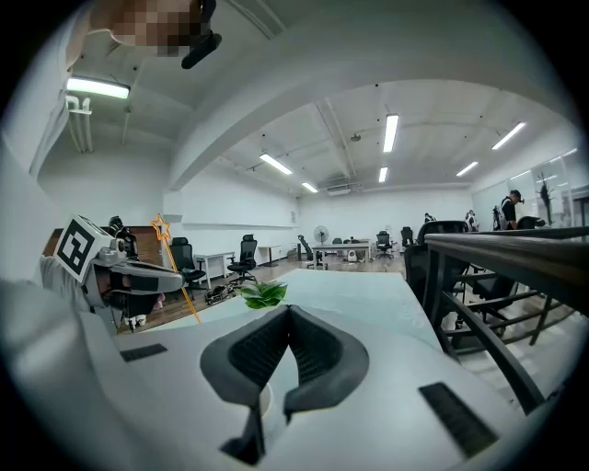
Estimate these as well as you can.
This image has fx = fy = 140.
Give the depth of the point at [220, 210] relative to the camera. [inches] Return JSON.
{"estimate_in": 130.2}

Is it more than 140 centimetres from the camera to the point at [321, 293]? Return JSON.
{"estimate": false}

